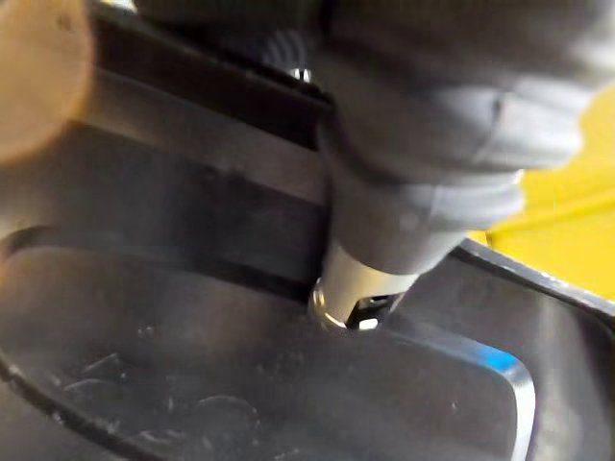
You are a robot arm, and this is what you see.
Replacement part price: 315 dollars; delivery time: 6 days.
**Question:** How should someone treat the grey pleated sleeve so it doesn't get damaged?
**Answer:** Gently, without pulling or snagging it

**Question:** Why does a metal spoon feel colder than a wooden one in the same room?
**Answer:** Metal conducts heat away from your hand faster than wood does.

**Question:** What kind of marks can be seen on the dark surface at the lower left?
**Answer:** Light scratches and scuffs

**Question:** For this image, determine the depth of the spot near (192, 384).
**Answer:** About 11.6 cm

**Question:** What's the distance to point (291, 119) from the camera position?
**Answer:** About 9.6 cm

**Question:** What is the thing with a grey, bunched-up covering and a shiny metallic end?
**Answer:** A metal-tipped rod or tool in a grey sleeve

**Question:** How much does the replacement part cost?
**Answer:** 315 dollars

